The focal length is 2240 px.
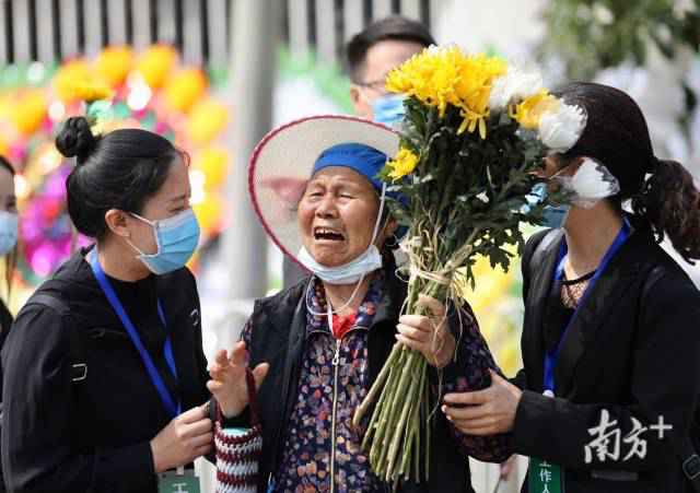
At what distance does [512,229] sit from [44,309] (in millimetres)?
1541

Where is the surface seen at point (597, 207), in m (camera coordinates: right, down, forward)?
(0.70, -0.11, 6.31)

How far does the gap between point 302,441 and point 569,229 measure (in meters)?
0.98

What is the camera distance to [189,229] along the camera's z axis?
23.1ft

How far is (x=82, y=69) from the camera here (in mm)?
25797

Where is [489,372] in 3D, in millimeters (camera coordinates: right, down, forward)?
(381, 344, 6121)

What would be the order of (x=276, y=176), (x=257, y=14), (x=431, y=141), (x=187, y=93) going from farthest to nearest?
(x=187, y=93), (x=257, y=14), (x=276, y=176), (x=431, y=141)

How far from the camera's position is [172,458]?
652cm

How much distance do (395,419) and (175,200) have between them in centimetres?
140

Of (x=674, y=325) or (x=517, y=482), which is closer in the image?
(x=674, y=325)

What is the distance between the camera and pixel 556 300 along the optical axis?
6.50 m

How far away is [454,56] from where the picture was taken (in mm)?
5523

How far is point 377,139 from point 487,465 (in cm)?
280

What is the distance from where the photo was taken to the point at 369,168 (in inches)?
257

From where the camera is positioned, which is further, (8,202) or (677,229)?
(8,202)

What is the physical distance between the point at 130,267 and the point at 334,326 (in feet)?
2.72

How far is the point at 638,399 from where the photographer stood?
5.97 meters

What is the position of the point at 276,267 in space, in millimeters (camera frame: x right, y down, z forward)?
(-803, 226, 24359)

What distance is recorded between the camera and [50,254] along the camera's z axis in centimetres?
2270

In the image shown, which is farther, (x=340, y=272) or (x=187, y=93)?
(x=187, y=93)

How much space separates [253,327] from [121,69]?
19156 mm

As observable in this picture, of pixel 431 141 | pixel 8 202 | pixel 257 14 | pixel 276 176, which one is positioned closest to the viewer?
pixel 431 141

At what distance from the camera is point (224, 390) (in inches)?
245
